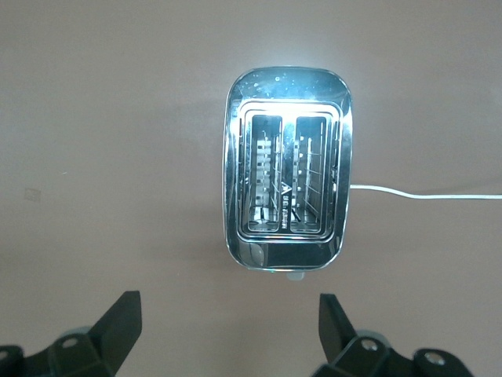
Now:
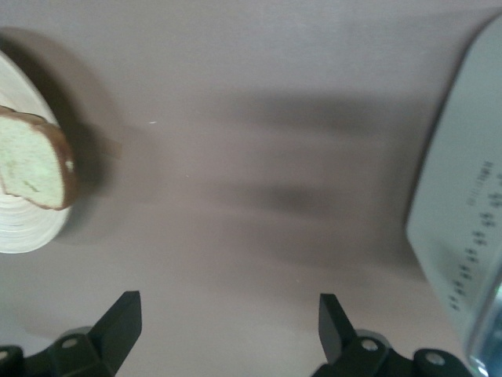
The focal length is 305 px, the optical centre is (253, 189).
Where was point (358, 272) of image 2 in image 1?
[216, 259]
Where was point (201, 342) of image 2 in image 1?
hidden
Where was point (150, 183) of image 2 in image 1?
[63, 217]
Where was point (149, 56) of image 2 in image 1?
[61, 132]
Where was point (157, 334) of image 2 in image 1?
hidden
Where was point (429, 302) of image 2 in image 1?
[265, 272]
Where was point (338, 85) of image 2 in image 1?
[177, 139]
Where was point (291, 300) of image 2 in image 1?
[175, 292]
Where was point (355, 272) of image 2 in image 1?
[214, 259]
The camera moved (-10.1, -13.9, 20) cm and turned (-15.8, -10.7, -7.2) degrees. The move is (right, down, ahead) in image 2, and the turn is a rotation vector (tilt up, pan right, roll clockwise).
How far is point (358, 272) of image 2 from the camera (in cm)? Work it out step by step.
Match in image 1: (216, 259)
Lens distortion: small
Without the rotation = (216, 259) rotated by (15.8, 10.7, 7.2) degrees = (271, 172)
Shift in y = 172 - 272 = -100 px
Pixels from centre = 172 - 189 = -17 px
Depth = (focal length * move down - pixels from centre * move ahead) / shift = (305 * (-13.9) - (-17) * 20) / (-100) = (-4239.5 - (-340)) / (-100) = -3899.5 / (-100) = 39.0 cm
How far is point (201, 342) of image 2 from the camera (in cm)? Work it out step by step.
Match in image 1: hidden, so can't triangulate
Depth ~ 49.5 cm
